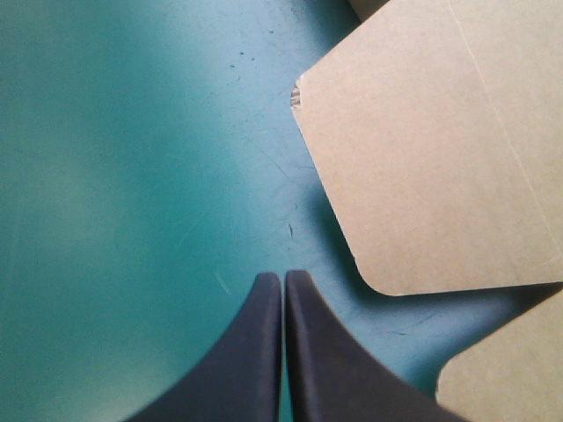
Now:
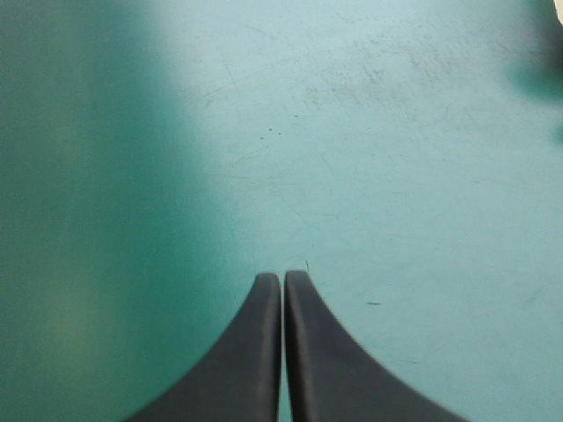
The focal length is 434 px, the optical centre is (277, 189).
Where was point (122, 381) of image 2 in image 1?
[110, 366]
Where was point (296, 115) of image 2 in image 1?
[271, 31]
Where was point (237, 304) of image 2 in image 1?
[218, 278]
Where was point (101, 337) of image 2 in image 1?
[82, 319]
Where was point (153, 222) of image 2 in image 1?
[119, 184]
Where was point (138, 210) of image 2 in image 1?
[100, 169]
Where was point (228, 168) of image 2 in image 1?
[196, 109]
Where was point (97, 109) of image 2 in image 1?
[32, 32]
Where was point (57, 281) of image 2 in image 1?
[26, 259]
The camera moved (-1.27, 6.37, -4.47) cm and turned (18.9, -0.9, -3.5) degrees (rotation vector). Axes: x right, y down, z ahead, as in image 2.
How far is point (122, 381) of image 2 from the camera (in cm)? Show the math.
In image 1: (110, 366)
Lens distortion: small
Without the rotation = (110, 366) rotated by (-18.9, 0.9, 3.5) degrees = (64, 551)
Parallax in y = 551 - 381 = 170 px
Pixels from centre = 551 - 189 = 362 px
Depth = (focal length · move down - pixels from centre · move ahead) / parallax = (434 · 6.37 - 362 · (-4.47)) / 170 = (2764.58 - (-1618.14)) / 170 = 4382.72 / 170 = 25.8 cm
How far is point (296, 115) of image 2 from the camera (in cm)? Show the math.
In image 1: (271, 31)
Lens distortion: small
Without the rotation = (271, 31) rotated by (-18.9, 0.9, 3.5) degrees = (283, 181)
Parallax in y = 181 - 115 = 66 px
Pixels from centre = 181 - 189 = -8 px
Depth = (focal length · move down - pixels from centre · move ahead) / parallax = (434 · 6.37 - (-8) · (-4.47)) / 66 = (2764.58 - 35.76) / 66 = 2728.82 / 66 = 41.3 cm
